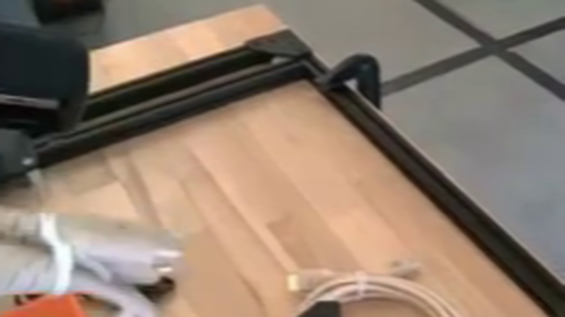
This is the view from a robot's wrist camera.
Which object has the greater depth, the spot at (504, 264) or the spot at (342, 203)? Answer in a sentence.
Of the two, the spot at (504, 264) and the spot at (342, 203), the farther is the spot at (342, 203).
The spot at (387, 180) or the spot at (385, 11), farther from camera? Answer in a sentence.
Of the spot at (387, 180) and the spot at (385, 11), the camera is farther from the spot at (385, 11).
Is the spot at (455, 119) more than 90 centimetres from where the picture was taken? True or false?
true
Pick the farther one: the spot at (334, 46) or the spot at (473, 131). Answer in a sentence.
Of the spot at (334, 46) and the spot at (473, 131), the camera is farther from the spot at (334, 46).
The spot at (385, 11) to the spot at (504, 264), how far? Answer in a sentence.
Taking depth into account, the spot at (385, 11) and the spot at (504, 264) are 224 centimetres apart.
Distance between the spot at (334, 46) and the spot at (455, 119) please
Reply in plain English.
Straight-line distance, the spot at (334, 46) to the spot at (455, 119): 60 centimetres.
